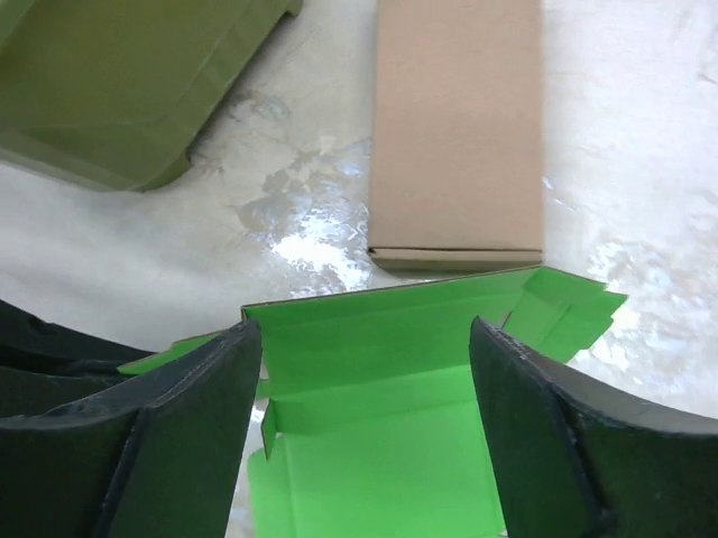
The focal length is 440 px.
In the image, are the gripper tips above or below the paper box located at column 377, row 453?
Above
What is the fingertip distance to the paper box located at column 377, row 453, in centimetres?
About 13.5 cm
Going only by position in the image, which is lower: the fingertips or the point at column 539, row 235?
The fingertips
